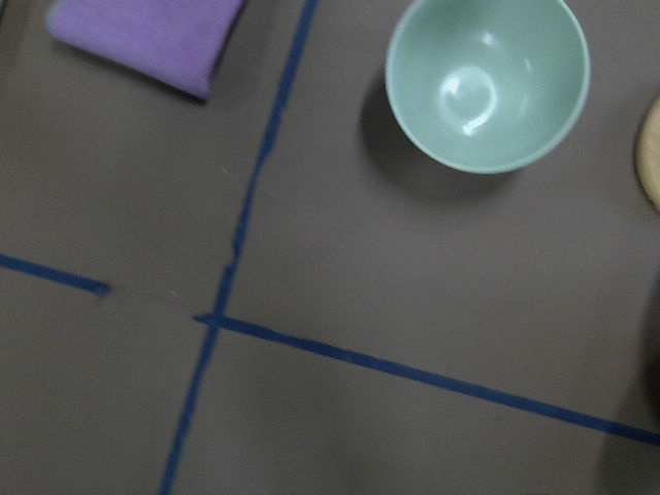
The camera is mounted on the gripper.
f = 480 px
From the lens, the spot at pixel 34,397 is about 39 cm away.
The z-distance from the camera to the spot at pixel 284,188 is 38 cm.
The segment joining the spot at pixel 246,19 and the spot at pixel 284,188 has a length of 13 cm.
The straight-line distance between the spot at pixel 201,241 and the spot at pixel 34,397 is 19 cm.
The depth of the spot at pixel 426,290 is 38 cm.
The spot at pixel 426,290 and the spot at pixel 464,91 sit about 16 cm from each other.
